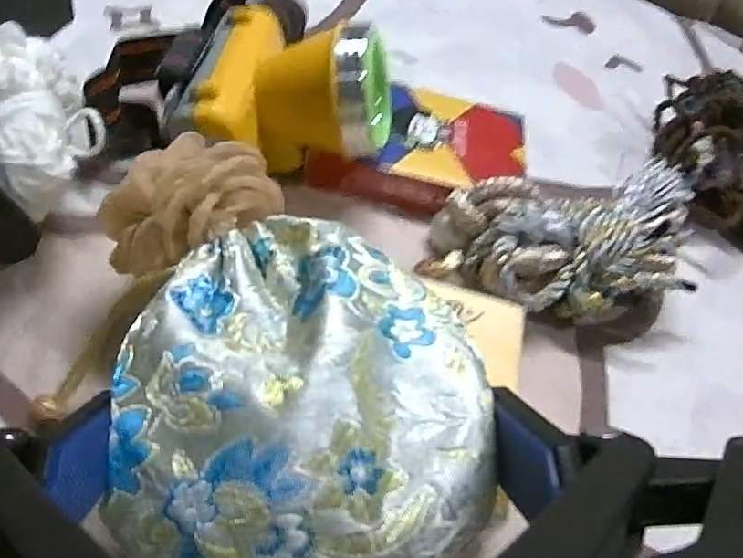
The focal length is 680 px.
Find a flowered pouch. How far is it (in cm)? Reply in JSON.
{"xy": [303, 405], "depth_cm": 11.6}
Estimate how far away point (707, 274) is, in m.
0.27
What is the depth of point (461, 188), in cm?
26.1
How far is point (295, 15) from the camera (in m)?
0.29
